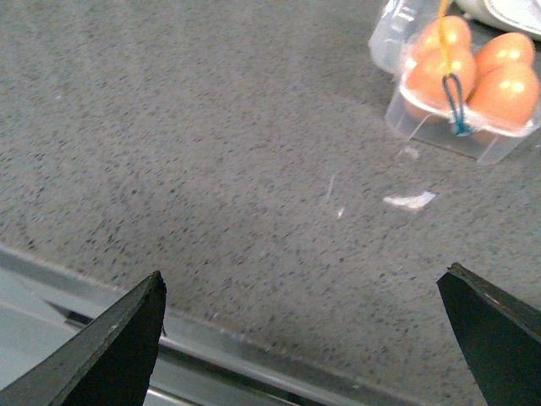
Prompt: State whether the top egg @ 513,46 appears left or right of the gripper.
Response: Right, as far as I can tell.

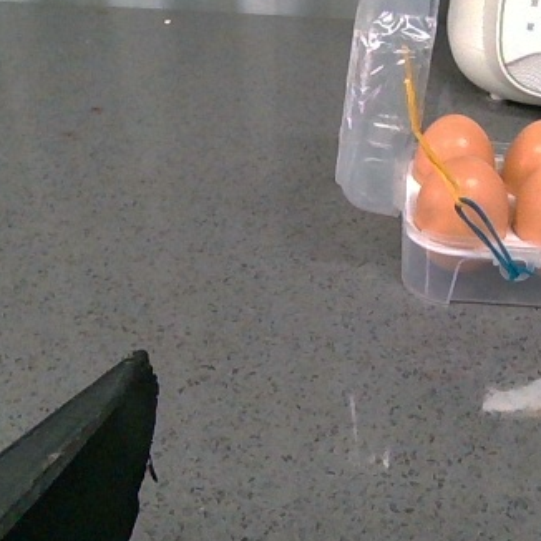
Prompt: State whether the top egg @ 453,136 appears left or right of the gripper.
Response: Right, as far as I can tell.

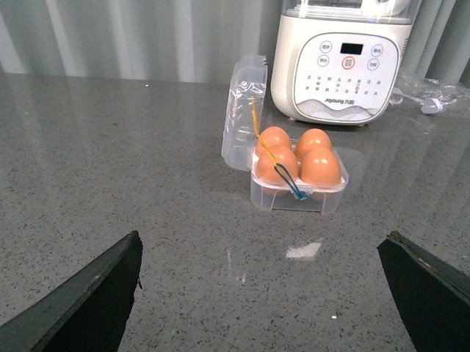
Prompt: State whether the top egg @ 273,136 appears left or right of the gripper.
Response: Right, as far as I can tell.

